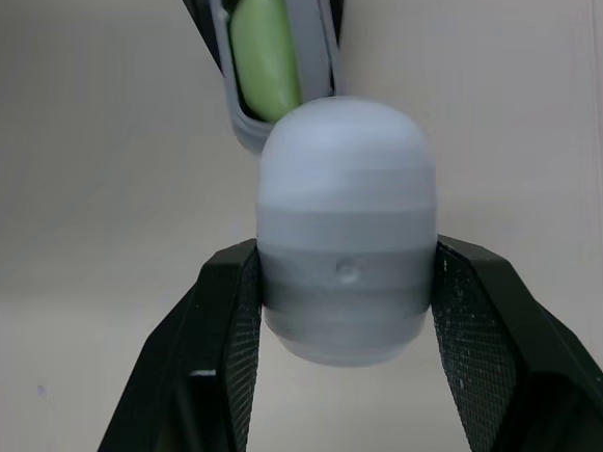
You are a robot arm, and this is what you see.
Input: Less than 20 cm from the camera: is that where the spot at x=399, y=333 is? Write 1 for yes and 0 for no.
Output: 1
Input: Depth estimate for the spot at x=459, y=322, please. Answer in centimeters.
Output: 7.7 cm
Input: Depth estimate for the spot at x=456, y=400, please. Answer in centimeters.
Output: 8.2 cm
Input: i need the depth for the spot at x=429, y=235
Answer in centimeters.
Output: 8.8 cm
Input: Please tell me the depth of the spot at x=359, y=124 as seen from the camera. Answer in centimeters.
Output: 8.5 cm
